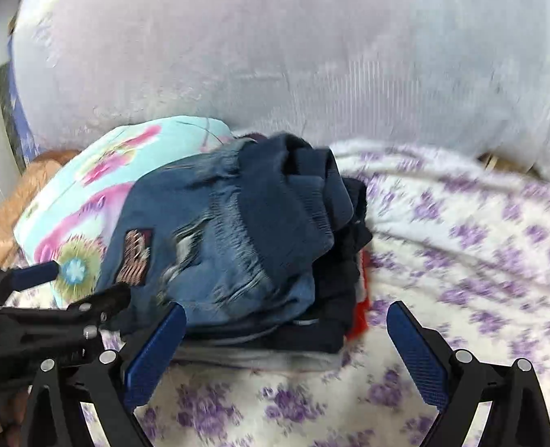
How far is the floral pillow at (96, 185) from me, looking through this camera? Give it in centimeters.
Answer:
32
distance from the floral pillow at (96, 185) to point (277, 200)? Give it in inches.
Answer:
13
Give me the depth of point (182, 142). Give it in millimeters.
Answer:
394
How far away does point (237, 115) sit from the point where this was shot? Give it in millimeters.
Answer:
429
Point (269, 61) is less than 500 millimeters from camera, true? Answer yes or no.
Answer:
yes
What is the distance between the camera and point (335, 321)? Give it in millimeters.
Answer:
170
